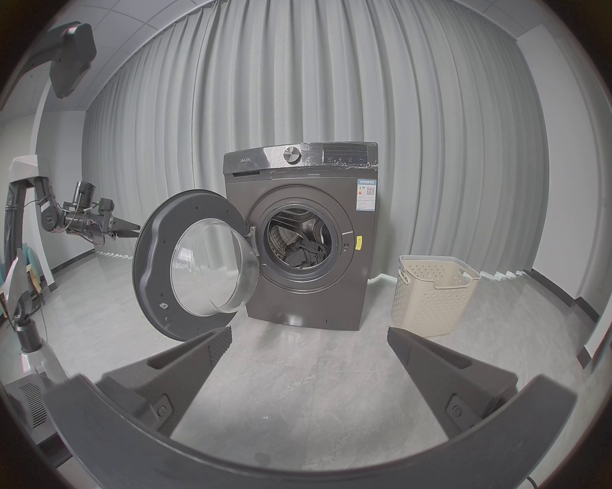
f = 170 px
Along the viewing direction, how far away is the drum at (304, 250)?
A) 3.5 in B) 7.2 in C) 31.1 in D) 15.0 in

C)

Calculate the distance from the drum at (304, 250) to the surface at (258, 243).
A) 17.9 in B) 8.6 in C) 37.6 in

B)

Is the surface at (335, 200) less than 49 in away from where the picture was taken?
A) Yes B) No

A)

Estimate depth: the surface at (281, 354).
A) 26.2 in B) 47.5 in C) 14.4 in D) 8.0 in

A)

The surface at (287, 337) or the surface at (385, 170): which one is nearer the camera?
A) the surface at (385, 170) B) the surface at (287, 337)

B)

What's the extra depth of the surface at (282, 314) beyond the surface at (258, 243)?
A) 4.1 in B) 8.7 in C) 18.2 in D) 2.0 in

A)

